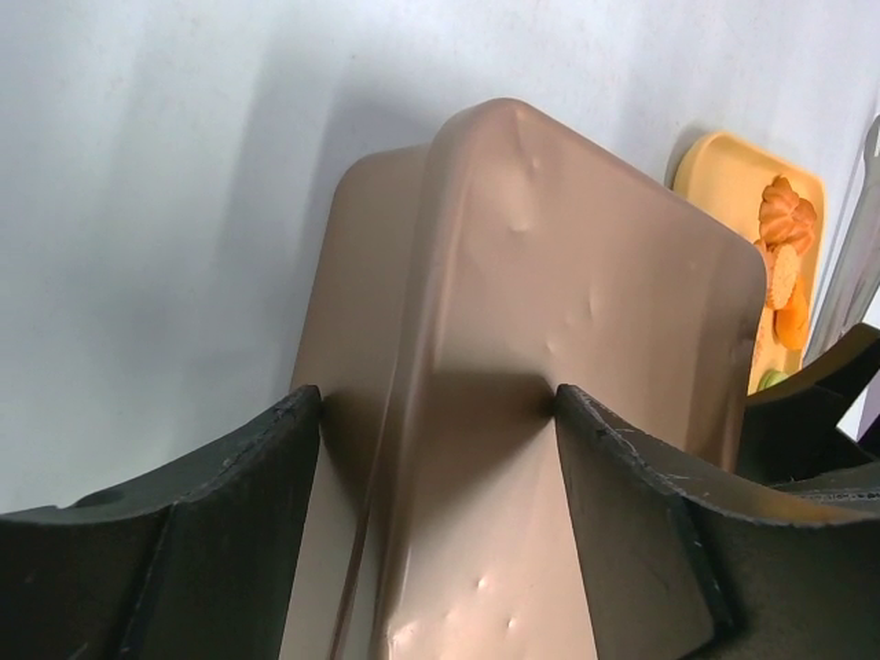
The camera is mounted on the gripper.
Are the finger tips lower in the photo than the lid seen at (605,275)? Yes.
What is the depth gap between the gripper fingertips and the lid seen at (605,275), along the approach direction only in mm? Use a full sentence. For the fingertips to be even with the lid seen at (605,275), the arm must advance 26 mm.
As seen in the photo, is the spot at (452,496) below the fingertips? Yes.
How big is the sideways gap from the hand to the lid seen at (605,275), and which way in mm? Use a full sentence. The left/right displacement of the lid seen at (605,275) relative to the tool tip is 47 mm to the right.
